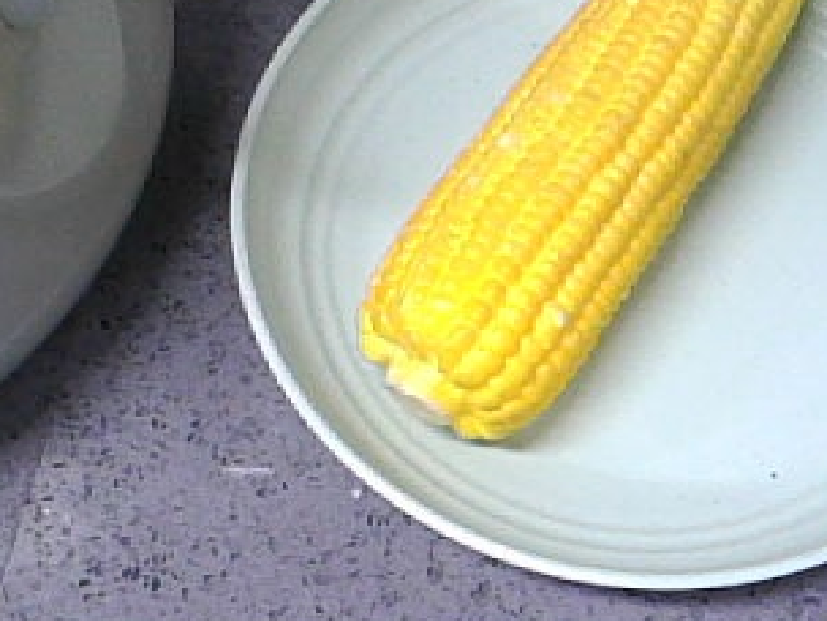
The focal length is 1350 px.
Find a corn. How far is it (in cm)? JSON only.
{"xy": [499, 290], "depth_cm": 28.6}
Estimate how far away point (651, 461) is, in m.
0.315
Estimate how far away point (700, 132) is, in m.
0.309
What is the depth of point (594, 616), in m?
0.307
